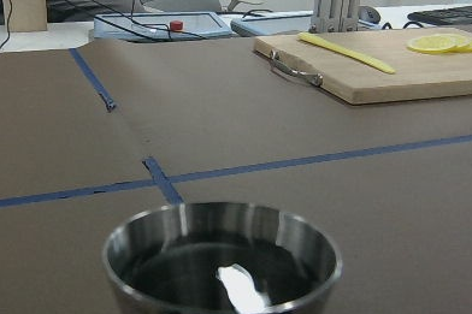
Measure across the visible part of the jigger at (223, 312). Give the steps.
Actual size ≈ 5.6 cm
Endpoints: (122, 312), (320, 312)
Size in pixels = 320 - 122 = 198 px
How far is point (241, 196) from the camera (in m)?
0.39
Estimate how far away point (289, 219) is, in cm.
19.3
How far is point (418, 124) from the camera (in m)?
0.51
